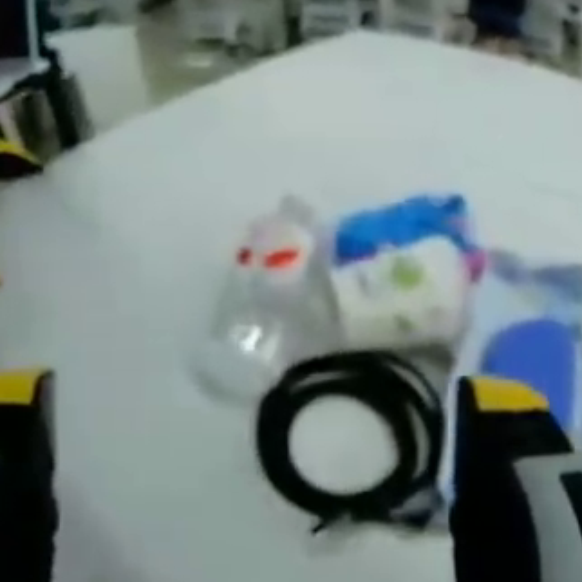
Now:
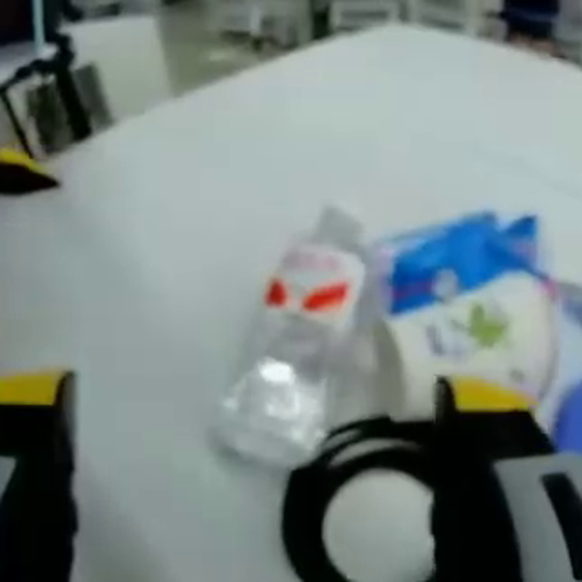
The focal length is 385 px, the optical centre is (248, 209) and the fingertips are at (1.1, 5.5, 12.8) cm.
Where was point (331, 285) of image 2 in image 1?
[286, 249]
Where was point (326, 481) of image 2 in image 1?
[289, 405]
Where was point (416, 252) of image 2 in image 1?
[357, 223]
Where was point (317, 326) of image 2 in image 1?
[274, 280]
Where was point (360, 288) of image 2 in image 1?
[309, 250]
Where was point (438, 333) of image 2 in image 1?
[368, 282]
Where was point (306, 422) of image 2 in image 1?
[270, 356]
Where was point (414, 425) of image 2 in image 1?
[354, 357]
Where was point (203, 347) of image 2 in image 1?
[185, 305]
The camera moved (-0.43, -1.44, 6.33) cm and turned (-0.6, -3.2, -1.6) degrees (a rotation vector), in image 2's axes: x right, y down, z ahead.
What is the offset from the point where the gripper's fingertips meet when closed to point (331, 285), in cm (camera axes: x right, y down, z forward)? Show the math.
Same point in image 1: (286, 249)
Lens distortion: too large to triangulate
Depth by eye ≈ 19.2 cm
Right of the camera = (x - centre x) · depth / focal length = (331 - 248) · 19.2 / 385 = 4.1 cm
Down from the camera = (y - centre y) · depth / focal length = (285 - 209) · 19.2 / 385 = 3.8 cm
From the fingertips = (right, down, depth) - fingertips = (4.1, 3.8, 19.2) - (1.1, 5.5, 12.8) = (3.0, -1.7, 6.4) cm
Is that point where the fingertips would close? no
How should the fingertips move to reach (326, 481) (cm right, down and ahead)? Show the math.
Same point in image 1: (289, 405)
Lens distortion: too large to triangulate
Depth by eye ≈ 14.9 cm
Right of the camera ≈ 3.8 cm
Down from the camera ≈ 13.1 cm
From the fingertips = (right, down, depth) - fingertips = (3.8, 13.1, 14.9) - (1.1, 5.5, 12.8) = (2.7, 7.6, 2.1) cm
Is that point where the fingertips would close? no
